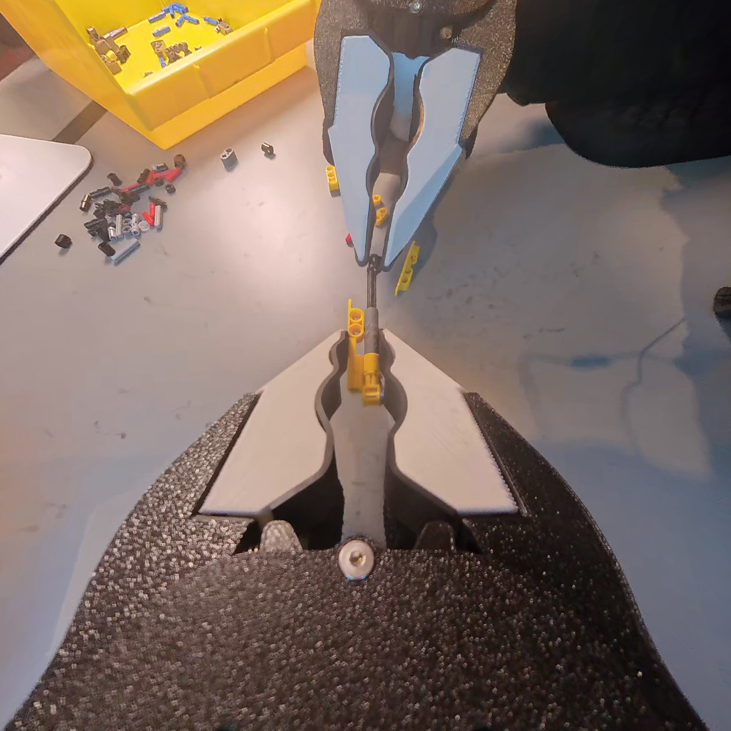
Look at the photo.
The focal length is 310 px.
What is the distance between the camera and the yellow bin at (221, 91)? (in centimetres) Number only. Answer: 27.6
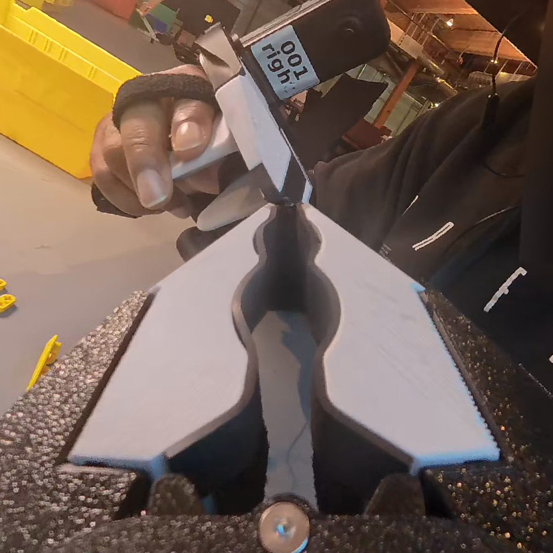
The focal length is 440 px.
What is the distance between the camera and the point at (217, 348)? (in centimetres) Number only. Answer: 8.3
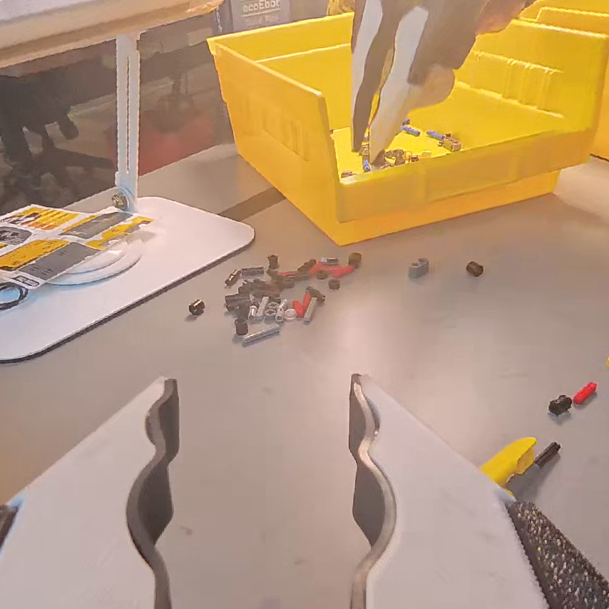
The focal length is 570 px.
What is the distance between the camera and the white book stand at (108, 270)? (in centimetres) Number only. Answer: 42.9
